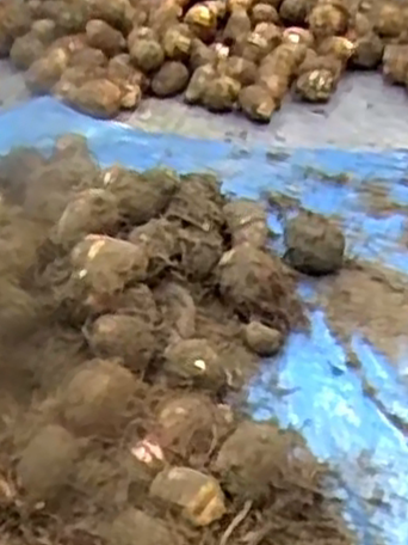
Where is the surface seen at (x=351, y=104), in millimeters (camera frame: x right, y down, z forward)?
(152, -175, 922)

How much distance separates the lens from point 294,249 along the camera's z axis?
672mm

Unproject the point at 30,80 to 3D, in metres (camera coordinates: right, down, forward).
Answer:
(-0.200, -0.221, 0.980)

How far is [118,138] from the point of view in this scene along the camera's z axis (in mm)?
859

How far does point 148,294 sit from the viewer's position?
0.583 metres

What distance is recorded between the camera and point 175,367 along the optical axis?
529 mm

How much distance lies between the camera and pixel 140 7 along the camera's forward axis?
3.296 ft

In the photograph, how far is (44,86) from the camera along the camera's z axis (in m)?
0.961

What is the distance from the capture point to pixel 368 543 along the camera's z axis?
472 mm

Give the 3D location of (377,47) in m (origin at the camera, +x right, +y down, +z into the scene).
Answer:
(0.187, -0.244, 0.962)

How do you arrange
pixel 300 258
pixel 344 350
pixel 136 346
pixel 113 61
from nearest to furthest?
1. pixel 136 346
2. pixel 344 350
3. pixel 300 258
4. pixel 113 61

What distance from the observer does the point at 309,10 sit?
0.999 m

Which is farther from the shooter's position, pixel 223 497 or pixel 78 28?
pixel 78 28

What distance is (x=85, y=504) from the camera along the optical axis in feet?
1.512

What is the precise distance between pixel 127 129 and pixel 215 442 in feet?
1.509

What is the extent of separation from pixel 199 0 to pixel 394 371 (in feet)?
1.911

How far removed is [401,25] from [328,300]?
1.442ft

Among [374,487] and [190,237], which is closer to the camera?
[374,487]

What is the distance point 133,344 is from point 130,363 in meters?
0.012

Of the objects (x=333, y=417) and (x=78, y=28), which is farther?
(x=78, y=28)

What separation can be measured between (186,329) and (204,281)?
0.058 meters

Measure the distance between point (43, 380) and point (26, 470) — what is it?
8.4 cm

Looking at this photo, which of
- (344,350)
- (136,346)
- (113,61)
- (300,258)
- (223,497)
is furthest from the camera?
(113,61)
